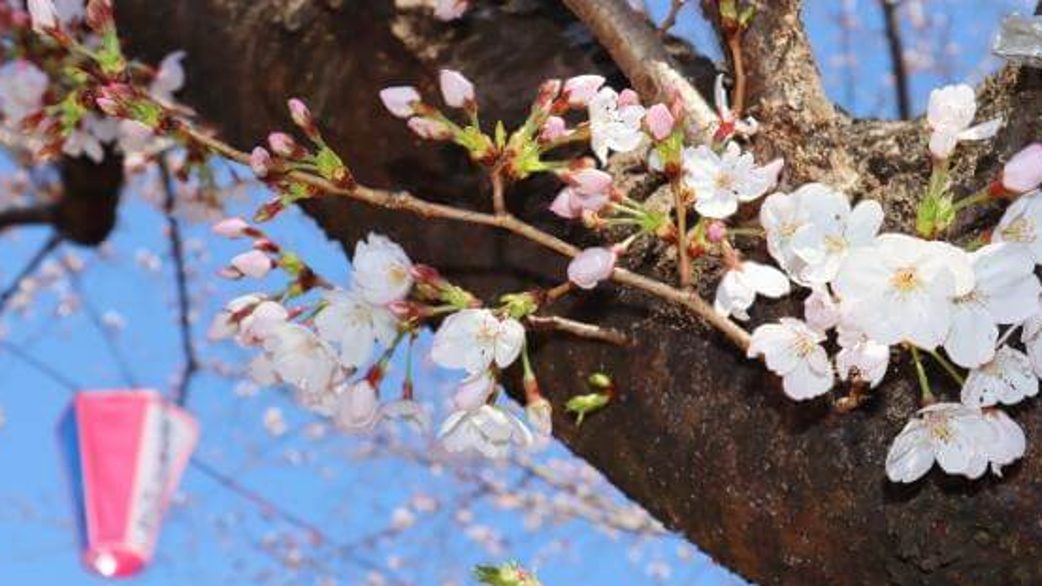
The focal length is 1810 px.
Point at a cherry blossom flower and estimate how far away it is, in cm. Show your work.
Location: (899, 291)
Edges: (835, 287), (954, 294)
Size in the image = √((954 - 835)² + (294 - 287)²) = 119 px
True size ≈ 3.3 cm
Distance = focal length × true size / size in the image = 1810 × 3.3 / 119 = 50.2 cm
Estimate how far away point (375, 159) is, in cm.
71.5
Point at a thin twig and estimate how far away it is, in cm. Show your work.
Location: (496, 223)
Edges: (179, 127), (745, 330)
Size in the image = √((745 - 179)² + (330 - 127)²) = 601 px
True size ≈ 18.6 cm
Distance = focal length × true size / size in the image = 1810 × 18.6 / 601 = 56.0 cm
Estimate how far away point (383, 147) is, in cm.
71.1
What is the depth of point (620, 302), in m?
0.635
